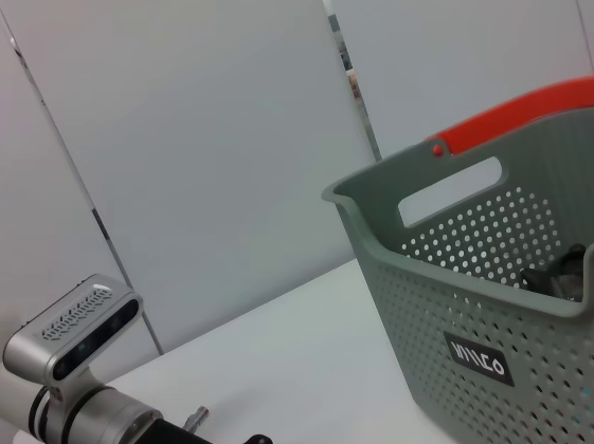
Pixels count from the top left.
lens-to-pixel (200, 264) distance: 0.884 m.
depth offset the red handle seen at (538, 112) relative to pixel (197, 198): -0.312 m.
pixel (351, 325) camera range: 0.716 m.
